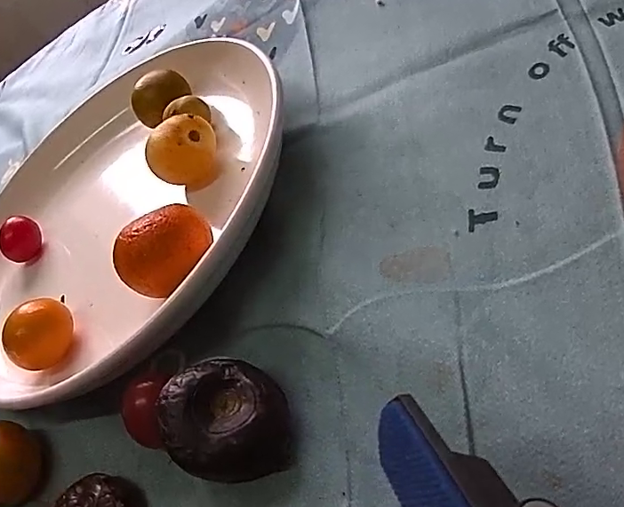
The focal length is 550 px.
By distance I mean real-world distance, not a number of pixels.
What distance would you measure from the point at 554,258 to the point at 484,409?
53mm

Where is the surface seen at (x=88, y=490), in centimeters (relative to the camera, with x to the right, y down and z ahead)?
(-8.4, 9.5, 18.7)

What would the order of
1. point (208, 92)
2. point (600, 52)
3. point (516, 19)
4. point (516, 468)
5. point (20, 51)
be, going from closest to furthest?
point (516, 468) → point (600, 52) → point (516, 19) → point (208, 92) → point (20, 51)

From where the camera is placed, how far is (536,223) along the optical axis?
175mm

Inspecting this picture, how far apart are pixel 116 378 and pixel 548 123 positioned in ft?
0.701

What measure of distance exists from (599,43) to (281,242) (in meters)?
0.164

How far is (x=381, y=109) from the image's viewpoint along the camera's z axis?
24.6 centimetres

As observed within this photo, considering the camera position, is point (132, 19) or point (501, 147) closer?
point (501, 147)

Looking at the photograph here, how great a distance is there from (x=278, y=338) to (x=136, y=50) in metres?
0.380

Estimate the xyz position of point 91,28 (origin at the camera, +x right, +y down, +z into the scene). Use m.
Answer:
(-0.257, -0.277, 0.584)

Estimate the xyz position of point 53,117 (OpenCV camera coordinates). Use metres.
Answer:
(-0.233, -0.128, 0.450)

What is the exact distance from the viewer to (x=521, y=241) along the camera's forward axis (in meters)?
0.175

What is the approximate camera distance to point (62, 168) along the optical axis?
0.366 m

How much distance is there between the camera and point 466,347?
166 millimetres

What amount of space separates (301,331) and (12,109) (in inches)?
22.06

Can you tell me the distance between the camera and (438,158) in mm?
214

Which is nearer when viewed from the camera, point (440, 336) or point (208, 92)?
point (440, 336)

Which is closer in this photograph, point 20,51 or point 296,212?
point 296,212

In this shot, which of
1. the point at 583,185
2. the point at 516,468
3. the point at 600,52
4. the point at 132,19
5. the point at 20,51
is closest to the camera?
the point at 516,468

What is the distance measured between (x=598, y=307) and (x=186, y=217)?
6.39 inches

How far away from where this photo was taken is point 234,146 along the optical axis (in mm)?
287

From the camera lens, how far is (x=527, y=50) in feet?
0.702

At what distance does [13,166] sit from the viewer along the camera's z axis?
443 mm
